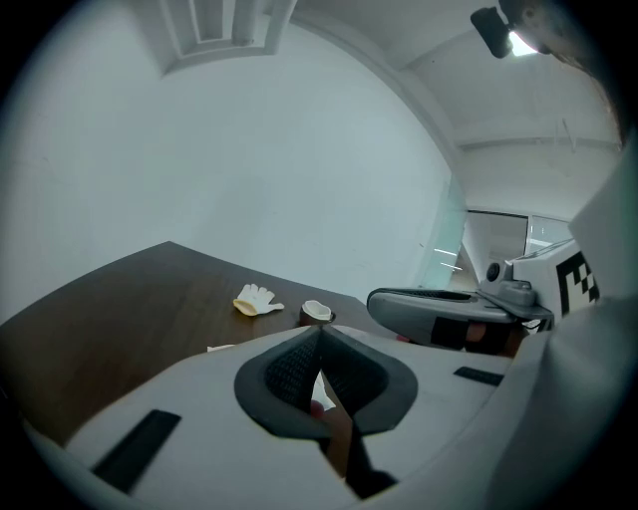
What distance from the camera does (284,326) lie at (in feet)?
1.417

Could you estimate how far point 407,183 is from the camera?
121.2cm

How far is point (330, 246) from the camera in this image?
98.3 centimetres

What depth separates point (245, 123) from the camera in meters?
0.623

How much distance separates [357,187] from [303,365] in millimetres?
1088

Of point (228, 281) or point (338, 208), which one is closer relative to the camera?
point (228, 281)

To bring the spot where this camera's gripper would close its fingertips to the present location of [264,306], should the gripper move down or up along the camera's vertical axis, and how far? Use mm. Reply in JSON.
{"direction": "down", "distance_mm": 119}

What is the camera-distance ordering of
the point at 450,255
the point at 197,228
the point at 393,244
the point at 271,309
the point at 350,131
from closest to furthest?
the point at 271,309 < the point at 197,228 < the point at 350,131 < the point at 393,244 < the point at 450,255

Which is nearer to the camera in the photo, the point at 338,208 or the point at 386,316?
the point at 386,316

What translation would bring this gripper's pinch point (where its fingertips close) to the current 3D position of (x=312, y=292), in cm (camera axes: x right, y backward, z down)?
(-5.6, -74.8, 16.5)

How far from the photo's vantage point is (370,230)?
1.104 metres

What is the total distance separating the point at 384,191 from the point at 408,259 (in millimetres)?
726

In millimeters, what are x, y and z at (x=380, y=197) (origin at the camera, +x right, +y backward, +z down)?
(466, -1095, -449)

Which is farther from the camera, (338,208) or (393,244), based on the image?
(393,244)

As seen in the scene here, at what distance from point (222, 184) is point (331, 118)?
0.819 m

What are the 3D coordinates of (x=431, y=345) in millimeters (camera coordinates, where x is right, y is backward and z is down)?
(73, -77, 60)

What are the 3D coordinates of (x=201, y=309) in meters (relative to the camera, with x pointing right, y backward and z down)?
(-0.314, -0.325, 0.144)

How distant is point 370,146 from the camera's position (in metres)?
0.974

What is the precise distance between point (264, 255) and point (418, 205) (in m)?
1.485

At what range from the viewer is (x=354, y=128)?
0.893 metres

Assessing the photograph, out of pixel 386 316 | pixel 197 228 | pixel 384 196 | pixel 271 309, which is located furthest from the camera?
pixel 384 196

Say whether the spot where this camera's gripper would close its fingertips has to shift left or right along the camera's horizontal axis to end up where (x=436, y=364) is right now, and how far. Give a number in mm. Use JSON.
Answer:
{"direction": "right", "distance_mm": 40}

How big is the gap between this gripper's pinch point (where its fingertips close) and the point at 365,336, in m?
0.030

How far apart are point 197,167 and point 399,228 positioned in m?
1.505

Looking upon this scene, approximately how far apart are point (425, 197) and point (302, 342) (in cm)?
183.7

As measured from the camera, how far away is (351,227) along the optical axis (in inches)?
40.37

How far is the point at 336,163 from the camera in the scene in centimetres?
88.9
